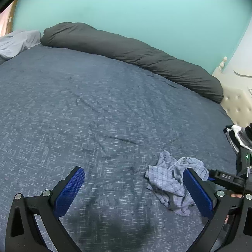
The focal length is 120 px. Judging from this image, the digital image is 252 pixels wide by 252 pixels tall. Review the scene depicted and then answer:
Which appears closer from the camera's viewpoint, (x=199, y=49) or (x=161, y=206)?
(x=161, y=206)

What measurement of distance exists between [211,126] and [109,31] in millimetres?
1146

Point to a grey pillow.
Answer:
(7, 46)

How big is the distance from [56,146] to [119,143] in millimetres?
152

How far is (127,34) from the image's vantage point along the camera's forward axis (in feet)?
2.881

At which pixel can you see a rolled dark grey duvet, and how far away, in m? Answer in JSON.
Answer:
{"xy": [133, 52], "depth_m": 0.743}

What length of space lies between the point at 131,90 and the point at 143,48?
526 millimetres

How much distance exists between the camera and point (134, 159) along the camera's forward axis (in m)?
0.275

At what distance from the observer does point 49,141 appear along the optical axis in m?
0.229

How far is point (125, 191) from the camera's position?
210mm

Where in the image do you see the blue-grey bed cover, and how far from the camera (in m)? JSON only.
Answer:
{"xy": [94, 116], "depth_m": 0.332}

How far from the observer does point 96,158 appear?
24.8 cm

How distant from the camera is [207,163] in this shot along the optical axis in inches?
14.25

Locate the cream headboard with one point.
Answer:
(249,100)

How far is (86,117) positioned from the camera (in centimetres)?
31.7

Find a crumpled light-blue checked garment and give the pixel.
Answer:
(169,181)

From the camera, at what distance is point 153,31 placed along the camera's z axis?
2.781 ft

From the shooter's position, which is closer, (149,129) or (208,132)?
(149,129)

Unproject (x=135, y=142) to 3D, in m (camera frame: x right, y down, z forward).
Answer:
(0.024, 0.045, 0.314)

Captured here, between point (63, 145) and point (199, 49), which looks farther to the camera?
point (199, 49)

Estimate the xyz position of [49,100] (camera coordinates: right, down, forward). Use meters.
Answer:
(-0.237, -0.081, 0.308)

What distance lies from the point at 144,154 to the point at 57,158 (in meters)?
0.209
